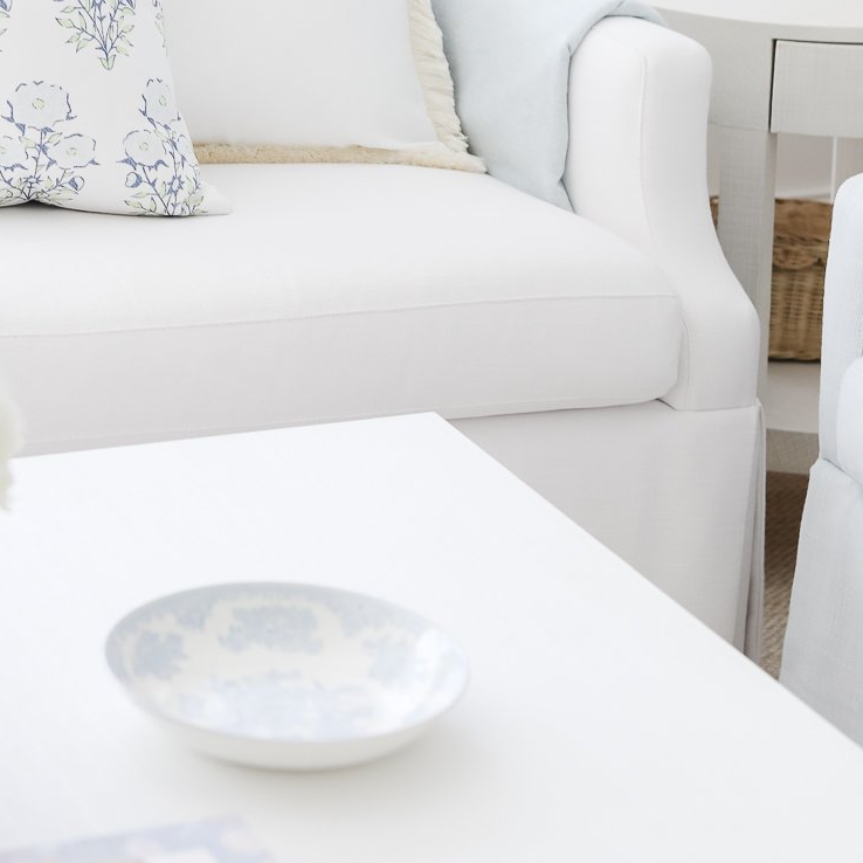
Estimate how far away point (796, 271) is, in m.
2.938
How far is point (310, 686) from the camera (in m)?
1.268
